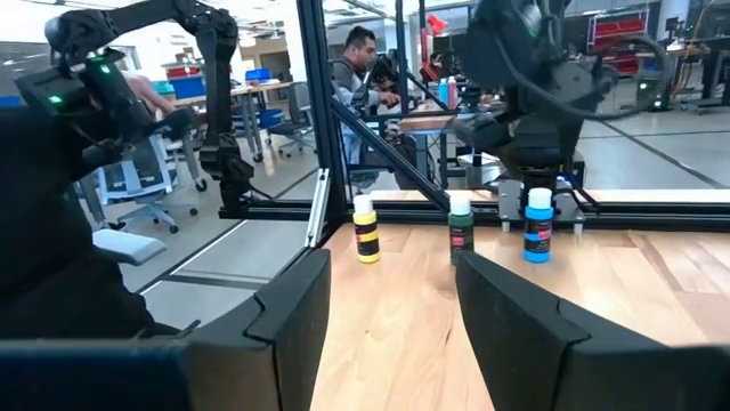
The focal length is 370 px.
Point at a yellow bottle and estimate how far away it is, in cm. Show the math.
Position in the image: (363, 217)
Endpoints: (362, 195), (369, 263)
Size in pixels = sqrt((369 - 362)^2 + (263 - 195)^2) = 68 px
True size: about 10.4 cm
Depth = focal length * true size / size in pixels = 370 * 10.4 / 68 = 56.6 cm
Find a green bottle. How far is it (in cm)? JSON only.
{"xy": [460, 203], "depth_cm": 49.8}
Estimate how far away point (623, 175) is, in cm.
317.9
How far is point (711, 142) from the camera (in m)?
3.833
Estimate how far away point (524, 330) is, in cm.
7.1
